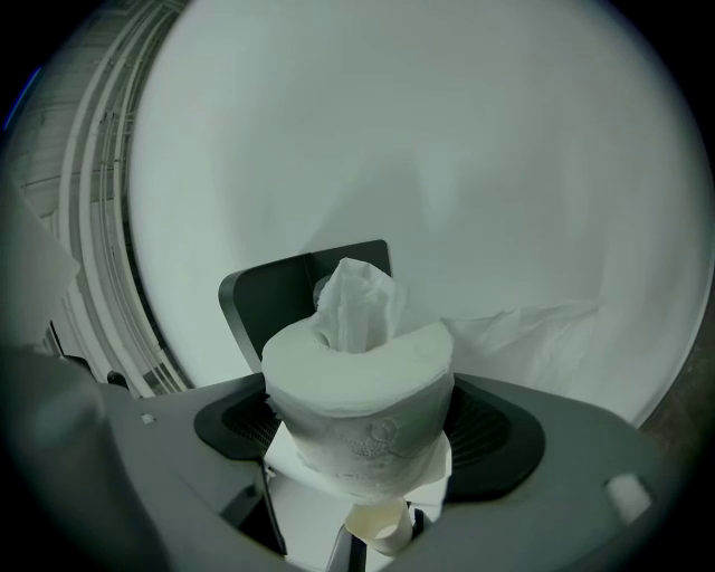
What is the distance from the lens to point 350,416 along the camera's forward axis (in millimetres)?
49

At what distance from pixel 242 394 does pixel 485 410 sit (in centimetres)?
8.9

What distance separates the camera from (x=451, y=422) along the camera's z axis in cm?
6.0

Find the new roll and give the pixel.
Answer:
(358, 387)

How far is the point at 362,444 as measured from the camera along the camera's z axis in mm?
50

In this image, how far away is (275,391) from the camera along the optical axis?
5.8cm

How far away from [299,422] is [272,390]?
0.058 feet

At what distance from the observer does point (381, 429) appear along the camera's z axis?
0.050m

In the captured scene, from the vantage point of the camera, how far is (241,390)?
5.2 centimetres

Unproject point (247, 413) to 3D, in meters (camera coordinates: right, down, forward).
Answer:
(-0.042, 0.048, 0.048)

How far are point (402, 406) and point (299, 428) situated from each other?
0.044 metres

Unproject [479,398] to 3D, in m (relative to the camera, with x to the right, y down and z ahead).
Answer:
(0.044, 0.041, 0.047)

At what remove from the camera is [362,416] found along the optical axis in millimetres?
49

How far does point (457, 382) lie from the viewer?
6.1 cm
